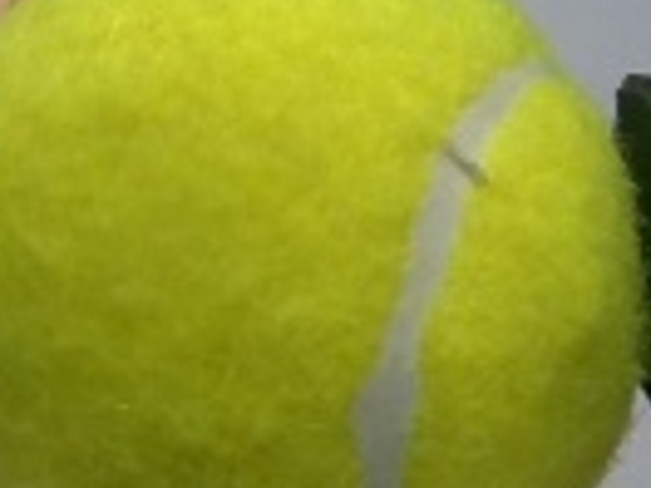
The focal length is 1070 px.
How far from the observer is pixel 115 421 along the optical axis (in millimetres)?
84

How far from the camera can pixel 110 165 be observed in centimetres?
8.3

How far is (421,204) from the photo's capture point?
8.4 cm

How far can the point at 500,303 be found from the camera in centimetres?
8.5

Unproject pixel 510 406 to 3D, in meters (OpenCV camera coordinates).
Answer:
(0.014, 0.013, 0.087)

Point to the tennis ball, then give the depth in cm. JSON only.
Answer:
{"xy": [263, 298], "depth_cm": 8.1}

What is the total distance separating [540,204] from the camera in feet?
0.290

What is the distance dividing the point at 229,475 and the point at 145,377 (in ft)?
0.033

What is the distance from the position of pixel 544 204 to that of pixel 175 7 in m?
0.034

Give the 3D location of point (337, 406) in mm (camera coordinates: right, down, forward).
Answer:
(1, 12, 83)

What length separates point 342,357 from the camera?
0.270 feet

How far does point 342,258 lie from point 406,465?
0.057ft

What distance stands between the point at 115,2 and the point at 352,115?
0.023 meters

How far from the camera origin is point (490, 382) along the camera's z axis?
0.281ft

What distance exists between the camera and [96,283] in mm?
83
